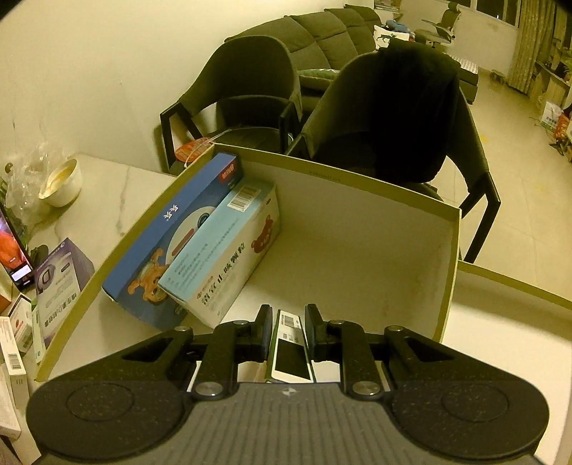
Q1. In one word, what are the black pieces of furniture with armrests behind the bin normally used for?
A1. Sitting

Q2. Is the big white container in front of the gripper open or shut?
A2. It is open at the top.

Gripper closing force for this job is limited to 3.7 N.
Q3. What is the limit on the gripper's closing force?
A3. The gripper's closing force is limited to 3.7 N.

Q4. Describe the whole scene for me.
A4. A black gripper is reaching into a large white bin that holds a few small cartons. More small packages and a bowl sit on the surface to the left. Behind the bin are dark chairs, a sofa with cushioned panels and a pale tiled floor.

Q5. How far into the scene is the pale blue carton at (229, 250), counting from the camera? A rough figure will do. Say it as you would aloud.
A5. Twenty-three centimetres

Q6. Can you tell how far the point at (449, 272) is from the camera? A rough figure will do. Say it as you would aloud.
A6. Seventeen centimetres

